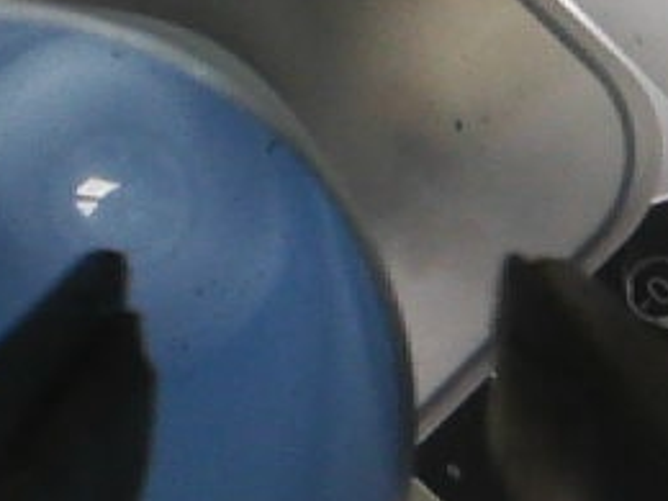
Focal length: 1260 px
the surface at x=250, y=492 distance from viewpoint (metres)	0.151
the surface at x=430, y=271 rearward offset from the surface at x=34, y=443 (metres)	0.105
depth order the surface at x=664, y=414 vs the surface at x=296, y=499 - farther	surface at x=296, y=499
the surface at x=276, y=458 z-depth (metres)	0.154
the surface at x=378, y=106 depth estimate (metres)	0.190
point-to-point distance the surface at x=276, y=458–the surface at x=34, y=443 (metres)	0.064
